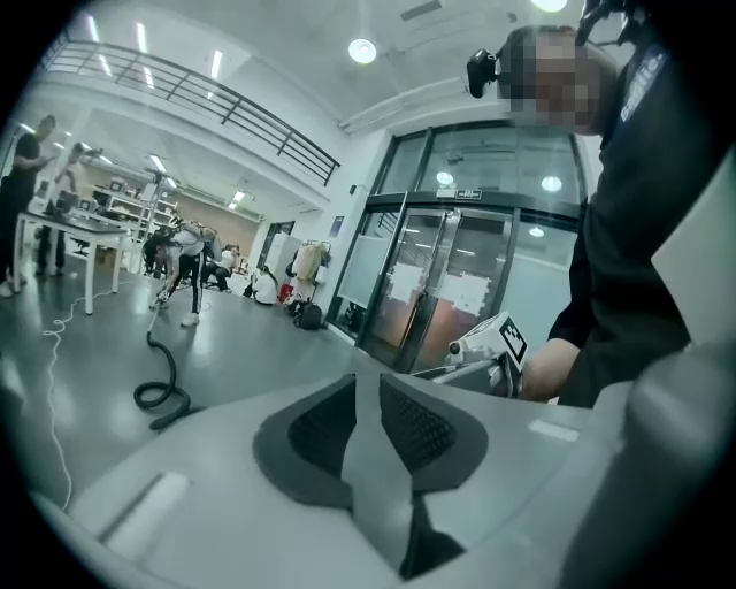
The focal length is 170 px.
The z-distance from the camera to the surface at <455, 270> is 204.7 cm.
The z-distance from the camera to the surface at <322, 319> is 324.8 cm.
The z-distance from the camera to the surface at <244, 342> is 166.4 cm.
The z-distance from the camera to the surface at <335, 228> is 329.3 cm.
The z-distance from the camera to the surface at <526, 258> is 155.1 cm.
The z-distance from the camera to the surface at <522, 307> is 151.3 cm.
